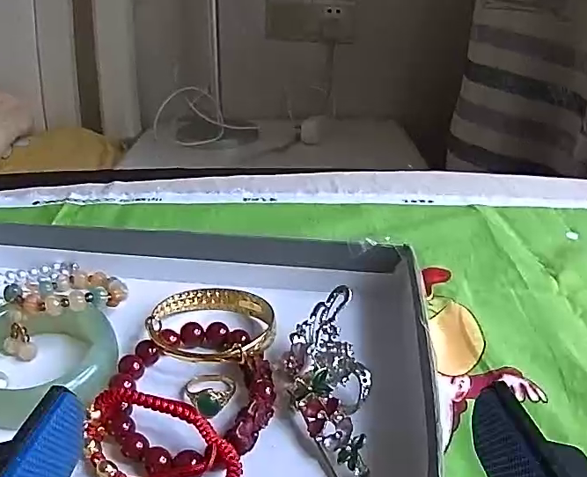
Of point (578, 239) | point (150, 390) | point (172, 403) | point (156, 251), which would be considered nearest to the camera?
point (172, 403)

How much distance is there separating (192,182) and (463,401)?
282 millimetres

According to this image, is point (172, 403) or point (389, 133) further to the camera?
point (389, 133)

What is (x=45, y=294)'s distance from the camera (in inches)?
9.20

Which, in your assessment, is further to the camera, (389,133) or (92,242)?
(389,133)

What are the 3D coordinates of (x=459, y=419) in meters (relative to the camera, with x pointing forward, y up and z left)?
(0.212, -0.076, -0.070)

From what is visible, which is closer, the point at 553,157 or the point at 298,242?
the point at 298,242

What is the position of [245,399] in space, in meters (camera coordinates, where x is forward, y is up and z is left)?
(0.220, -0.067, 0.020)

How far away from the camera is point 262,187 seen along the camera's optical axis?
414 mm

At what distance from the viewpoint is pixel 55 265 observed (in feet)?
0.98

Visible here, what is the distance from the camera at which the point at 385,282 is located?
11.01 inches

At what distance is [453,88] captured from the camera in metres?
1.06

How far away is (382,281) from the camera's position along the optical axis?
28.1 cm

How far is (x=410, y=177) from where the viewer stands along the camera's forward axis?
1.448 ft

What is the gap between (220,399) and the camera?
0.714 feet

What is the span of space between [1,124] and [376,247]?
91.0 cm

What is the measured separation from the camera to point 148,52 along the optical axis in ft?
3.33

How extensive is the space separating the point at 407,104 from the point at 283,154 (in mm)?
341

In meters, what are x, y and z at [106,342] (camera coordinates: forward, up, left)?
(0.224, -0.045, 0.081)

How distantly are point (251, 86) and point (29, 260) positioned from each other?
822 millimetres

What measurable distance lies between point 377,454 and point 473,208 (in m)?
0.24

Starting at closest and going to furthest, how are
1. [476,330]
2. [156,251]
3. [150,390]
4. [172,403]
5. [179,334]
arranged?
[172,403]
[150,390]
[179,334]
[476,330]
[156,251]

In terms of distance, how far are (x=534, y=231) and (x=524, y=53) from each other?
1.532ft
